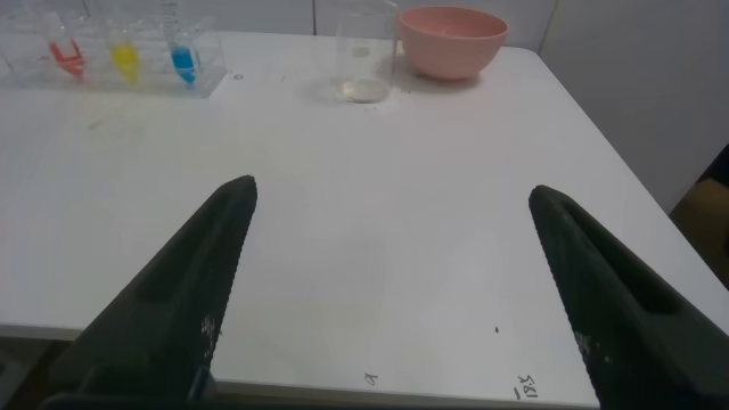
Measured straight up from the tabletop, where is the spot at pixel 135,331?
It's 6.2 inches up.

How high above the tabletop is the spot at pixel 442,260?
It's 0.0 inches up.

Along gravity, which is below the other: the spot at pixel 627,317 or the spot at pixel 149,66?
It's the spot at pixel 149,66.

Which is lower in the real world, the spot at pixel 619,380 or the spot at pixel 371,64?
It's the spot at pixel 371,64.

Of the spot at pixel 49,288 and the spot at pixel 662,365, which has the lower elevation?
It's the spot at pixel 49,288.

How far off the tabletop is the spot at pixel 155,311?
Its height is 6.1 inches.

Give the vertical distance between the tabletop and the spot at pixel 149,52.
Its height is 1.8 inches.

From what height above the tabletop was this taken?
The camera is at 8.7 inches.

